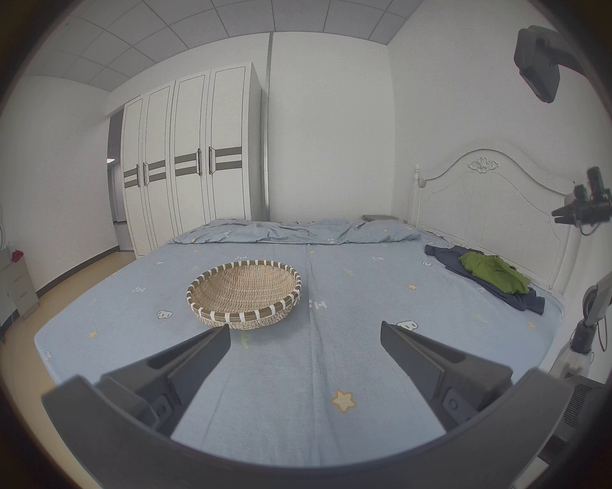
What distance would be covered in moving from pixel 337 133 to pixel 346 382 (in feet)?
6.92

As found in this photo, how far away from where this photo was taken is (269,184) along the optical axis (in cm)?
181.5

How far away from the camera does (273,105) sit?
151.1 cm

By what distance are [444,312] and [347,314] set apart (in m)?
0.28

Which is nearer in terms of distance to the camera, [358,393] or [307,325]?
[358,393]

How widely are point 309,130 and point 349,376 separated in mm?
2074

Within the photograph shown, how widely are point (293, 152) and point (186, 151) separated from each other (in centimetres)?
110.0

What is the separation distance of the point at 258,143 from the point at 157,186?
3.662 ft

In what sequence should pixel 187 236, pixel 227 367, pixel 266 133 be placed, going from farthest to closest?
1. pixel 266 133
2. pixel 187 236
3. pixel 227 367

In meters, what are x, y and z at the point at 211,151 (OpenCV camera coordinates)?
(-0.809, -0.807, 1.190)

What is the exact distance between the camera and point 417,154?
129.6 centimetres

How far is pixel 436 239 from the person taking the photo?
3.248ft

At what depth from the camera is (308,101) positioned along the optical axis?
1.53 metres

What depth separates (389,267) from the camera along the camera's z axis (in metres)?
0.62

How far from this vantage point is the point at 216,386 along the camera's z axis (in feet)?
0.64

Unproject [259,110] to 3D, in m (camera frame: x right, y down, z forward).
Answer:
(-0.498, -1.452, 1.447)

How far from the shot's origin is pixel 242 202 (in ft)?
4.48

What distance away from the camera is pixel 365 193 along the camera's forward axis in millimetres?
1894

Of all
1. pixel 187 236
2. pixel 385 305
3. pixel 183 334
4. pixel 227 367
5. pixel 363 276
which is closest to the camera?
pixel 227 367

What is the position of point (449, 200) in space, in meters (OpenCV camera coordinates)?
(1.069, -0.327, 0.967)

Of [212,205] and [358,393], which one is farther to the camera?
[212,205]

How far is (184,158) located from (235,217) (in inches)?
29.23
